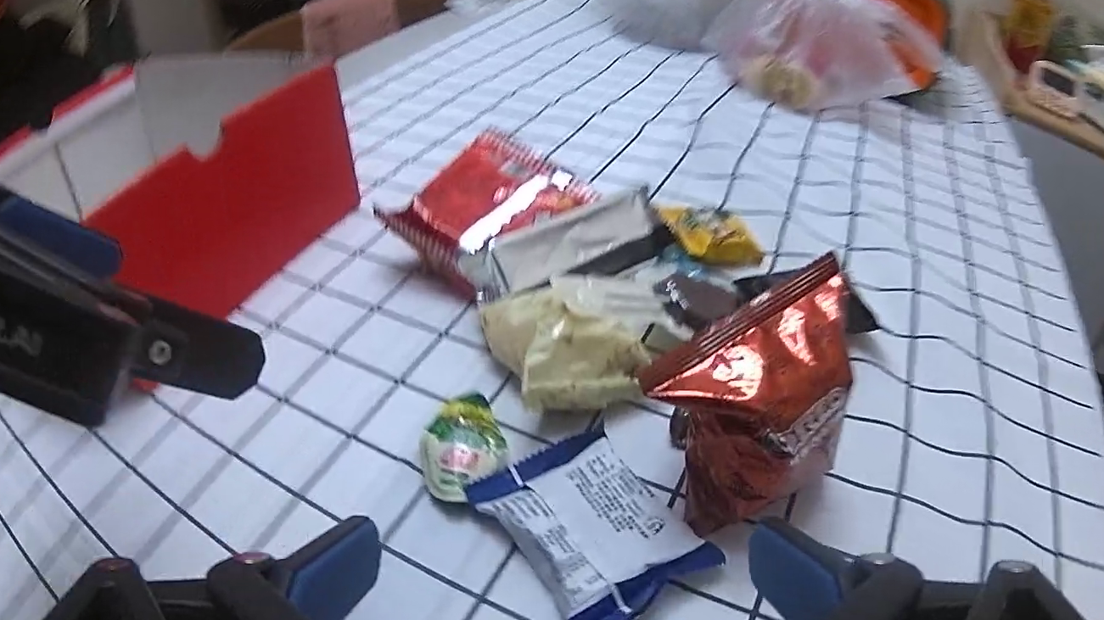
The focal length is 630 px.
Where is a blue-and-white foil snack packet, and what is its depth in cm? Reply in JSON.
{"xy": [597, 535], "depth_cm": 22.5}
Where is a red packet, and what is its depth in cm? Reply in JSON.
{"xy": [498, 187], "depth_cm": 34.9}
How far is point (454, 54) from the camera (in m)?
0.652
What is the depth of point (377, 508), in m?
0.250
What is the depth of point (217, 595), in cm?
7.5
